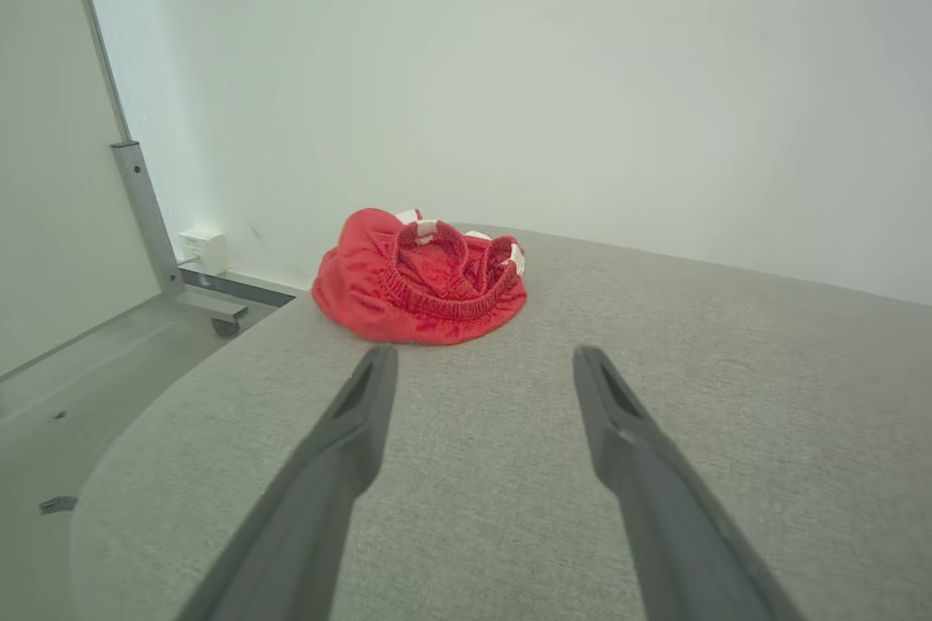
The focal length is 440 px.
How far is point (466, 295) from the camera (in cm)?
33.6
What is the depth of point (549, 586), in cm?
20.0
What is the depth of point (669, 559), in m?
0.064
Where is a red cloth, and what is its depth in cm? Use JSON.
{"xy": [417, 284], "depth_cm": 35.0}
